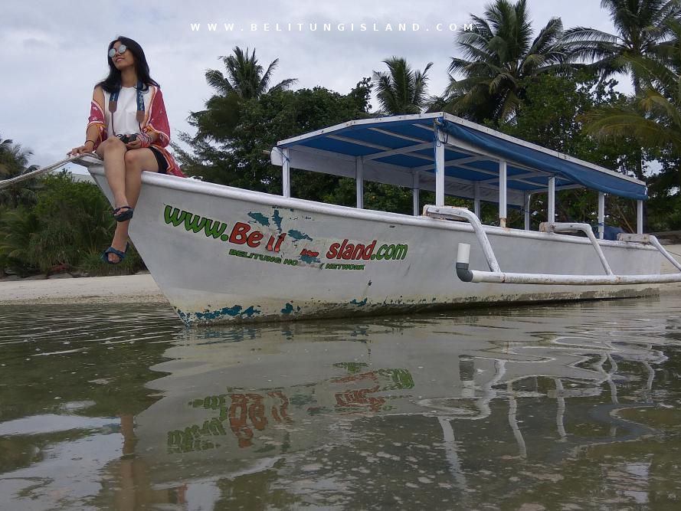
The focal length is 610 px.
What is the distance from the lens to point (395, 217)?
18.2 ft

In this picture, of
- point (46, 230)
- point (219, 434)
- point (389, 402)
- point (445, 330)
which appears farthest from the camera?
point (46, 230)

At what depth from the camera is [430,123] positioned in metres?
6.27

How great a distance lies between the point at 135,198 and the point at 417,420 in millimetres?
3299

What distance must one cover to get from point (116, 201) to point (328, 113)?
50.4 ft

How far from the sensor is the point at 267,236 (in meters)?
5.00

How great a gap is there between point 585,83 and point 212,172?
13350 millimetres

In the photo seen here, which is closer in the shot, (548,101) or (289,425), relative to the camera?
(289,425)

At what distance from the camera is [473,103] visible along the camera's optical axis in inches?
971

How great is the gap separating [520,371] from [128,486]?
1760 millimetres

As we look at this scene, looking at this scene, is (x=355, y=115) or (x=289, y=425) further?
(x=355, y=115)

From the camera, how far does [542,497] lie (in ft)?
4.19

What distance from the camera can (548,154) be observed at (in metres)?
7.48

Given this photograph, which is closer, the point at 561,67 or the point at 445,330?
the point at 445,330

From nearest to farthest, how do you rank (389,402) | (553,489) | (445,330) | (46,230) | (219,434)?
(553,489) < (219,434) < (389,402) < (445,330) < (46,230)

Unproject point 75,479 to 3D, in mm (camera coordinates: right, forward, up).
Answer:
(-622, 1425, -527)

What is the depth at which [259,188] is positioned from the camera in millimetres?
21118

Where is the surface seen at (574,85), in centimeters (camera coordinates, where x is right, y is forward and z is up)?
(755, 1975, 550)

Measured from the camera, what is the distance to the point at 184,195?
467 cm

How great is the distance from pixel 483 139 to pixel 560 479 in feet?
18.4

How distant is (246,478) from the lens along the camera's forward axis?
55.6 inches

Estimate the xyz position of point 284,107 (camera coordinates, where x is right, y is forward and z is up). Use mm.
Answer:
(-1796, 19548, 4747)

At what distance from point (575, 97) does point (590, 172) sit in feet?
41.6
